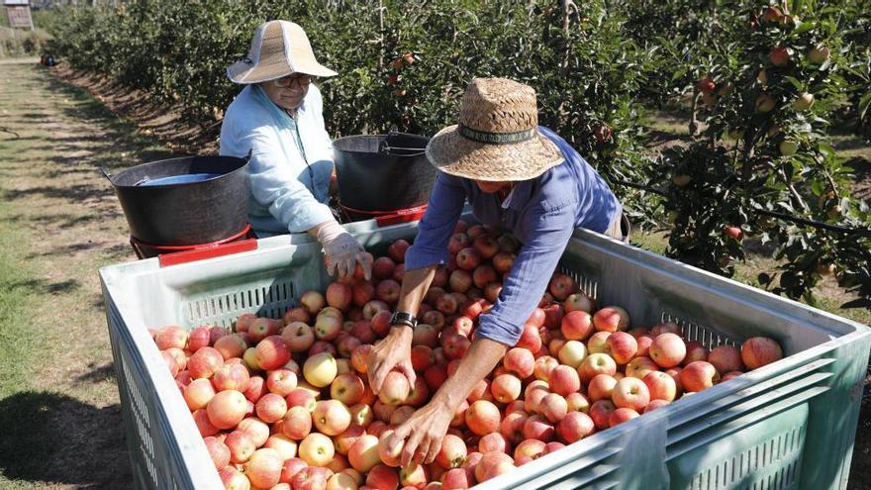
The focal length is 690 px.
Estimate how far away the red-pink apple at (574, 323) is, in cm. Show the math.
Endpoints: (560, 325), (593, 325)
Actual size ~ 10.8 cm
Size in pixels = 593 - 560 = 33 px
Depth = focal length * actual size / size in pixels = 690 * 10.8 / 33 = 225.8 cm
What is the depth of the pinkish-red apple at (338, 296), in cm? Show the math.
Endpoints: (341, 282), (341, 310)
Actual size ~ 10.1 cm
Size in pixels = 310 - 282 = 28 px
Depth = focal length * actual size / size in pixels = 690 * 10.1 / 28 = 248.9 cm
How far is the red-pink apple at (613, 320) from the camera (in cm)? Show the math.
Endpoints: (592, 319), (629, 319)
Actual size ~ 12.0 cm
Size in pixels = 629 - 592 = 37 px
Depth = focal length * actual size / size in pixels = 690 * 12.0 / 37 = 223.8 cm
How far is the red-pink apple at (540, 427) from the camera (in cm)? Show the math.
Endpoints: (521, 429), (554, 429)
Actual size ~ 8.9 cm
Size in pixels = 554 - 521 = 33 px
Depth = focal length * actual size / size in pixels = 690 * 8.9 / 33 = 186.1 cm
